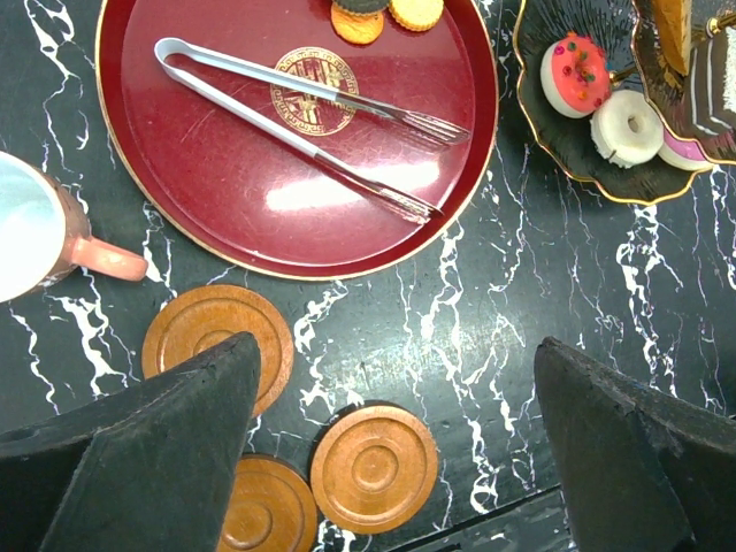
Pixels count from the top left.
Which would be the incorrect pick if the instruction was 'take the one on the right in this view', the round orange biscuit @ column 359, row 29 or the pinkish cup @ column 10, row 240?
1. the round orange biscuit 2. the pinkish cup
2
With pixel x increasing to the right, is the pinkish cup @ column 10, row 240's x-coordinate minus the image centre's x negative or positive?
1. positive 2. negative
2
